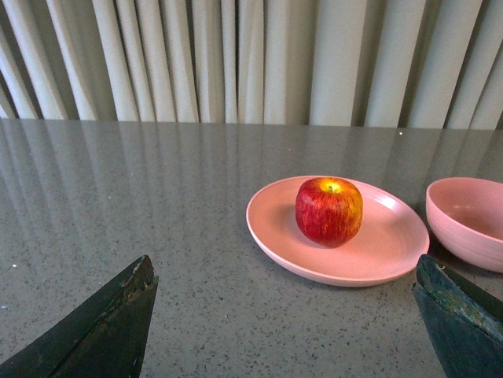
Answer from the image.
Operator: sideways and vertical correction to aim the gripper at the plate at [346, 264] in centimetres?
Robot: 8.7 cm right, 14.9 cm down
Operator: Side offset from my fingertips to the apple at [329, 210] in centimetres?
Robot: 6.6 cm right
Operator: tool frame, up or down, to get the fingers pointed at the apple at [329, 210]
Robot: down
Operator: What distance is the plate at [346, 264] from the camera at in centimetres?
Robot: 31.5 cm
